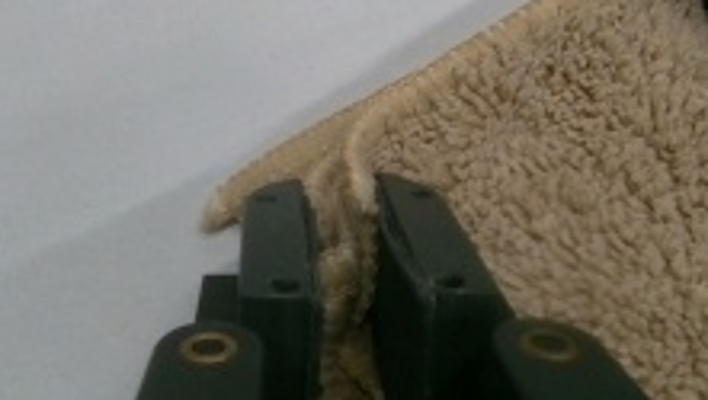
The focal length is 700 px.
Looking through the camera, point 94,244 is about 10.8 centimeters away.
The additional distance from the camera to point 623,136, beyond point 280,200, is 2.3 centimeters.
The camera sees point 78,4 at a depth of 12.6 centimeters.
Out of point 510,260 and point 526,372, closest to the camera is point 526,372.
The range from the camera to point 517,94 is 11.3 centimeters.
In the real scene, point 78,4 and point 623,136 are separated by 9.8 centimeters, point to point.
